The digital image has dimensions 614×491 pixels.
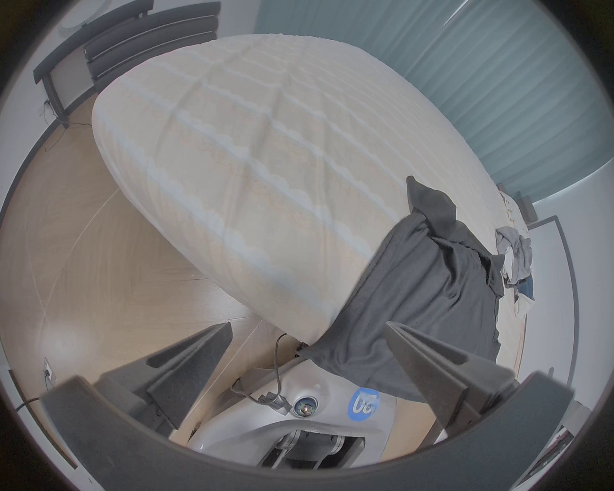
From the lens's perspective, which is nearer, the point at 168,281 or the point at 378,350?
the point at 378,350

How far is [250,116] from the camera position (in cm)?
17.6

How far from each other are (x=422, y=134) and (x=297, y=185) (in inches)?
18.08

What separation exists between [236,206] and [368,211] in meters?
0.152

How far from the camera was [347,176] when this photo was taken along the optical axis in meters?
0.201

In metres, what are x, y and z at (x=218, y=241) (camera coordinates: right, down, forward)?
(-0.081, -0.003, 0.143)

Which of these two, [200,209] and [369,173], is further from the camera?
[369,173]

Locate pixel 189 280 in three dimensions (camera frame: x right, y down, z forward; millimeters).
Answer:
(-380, 116, 470)

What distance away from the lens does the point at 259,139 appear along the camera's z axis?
17.1 cm

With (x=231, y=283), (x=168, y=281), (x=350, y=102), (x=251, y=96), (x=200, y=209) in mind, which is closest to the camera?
(x=200, y=209)

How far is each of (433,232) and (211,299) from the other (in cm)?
59.4

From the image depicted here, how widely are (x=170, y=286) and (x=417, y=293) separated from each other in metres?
0.646

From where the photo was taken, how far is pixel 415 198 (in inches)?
8.84

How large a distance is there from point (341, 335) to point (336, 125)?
0.946ft

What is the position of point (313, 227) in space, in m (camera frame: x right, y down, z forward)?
(0.008, -0.018, 0.166)

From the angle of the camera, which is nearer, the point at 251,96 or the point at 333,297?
the point at 333,297

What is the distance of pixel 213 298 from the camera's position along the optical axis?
0.481 meters

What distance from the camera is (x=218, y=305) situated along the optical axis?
18.87 inches

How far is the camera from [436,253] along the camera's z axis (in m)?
0.220

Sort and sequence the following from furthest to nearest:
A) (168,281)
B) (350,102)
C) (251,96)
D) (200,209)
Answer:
(168,281) → (350,102) → (251,96) → (200,209)

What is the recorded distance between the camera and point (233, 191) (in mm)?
149

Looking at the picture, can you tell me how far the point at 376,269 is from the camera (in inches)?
6.74

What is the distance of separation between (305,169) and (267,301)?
0.487ft
